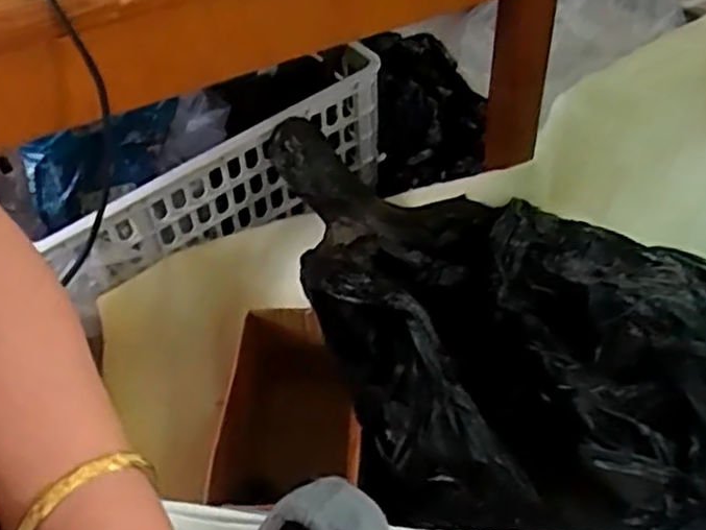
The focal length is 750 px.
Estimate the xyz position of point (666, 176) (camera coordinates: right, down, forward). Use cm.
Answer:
(46.5, -13.2, 111.4)

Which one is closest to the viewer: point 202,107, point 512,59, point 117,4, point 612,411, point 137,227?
point 117,4

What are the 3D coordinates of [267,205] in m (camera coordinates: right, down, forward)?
(-0.111, -0.078, 0.967)

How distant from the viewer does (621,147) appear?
1115mm

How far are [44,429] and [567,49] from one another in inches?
44.34

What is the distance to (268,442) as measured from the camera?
2.900ft

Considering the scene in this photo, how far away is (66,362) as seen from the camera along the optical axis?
32.2 cm

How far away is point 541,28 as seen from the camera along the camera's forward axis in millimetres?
728

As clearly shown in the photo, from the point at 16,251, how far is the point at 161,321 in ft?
1.985

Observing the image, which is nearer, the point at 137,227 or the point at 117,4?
the point at 117,4

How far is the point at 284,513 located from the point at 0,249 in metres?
0.177

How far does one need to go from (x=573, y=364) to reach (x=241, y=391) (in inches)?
14.77

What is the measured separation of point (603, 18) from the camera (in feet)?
3.929

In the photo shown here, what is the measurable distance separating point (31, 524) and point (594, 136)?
3.220ft

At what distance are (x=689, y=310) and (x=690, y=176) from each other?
488 millimetres

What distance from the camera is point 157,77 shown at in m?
0.583

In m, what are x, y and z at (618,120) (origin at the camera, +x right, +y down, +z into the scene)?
(0.400, -0.218, 1.128)

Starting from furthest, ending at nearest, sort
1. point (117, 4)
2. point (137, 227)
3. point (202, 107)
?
1. point (202, 107)
2. point (137, 227)
3. point (117, 4)

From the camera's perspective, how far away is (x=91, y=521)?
294mm

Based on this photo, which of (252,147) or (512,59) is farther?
(252,147)

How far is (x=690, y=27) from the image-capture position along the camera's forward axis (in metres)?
1.244

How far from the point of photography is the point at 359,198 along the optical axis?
2.869ft

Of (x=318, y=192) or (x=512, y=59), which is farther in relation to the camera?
(x=318, y=192)
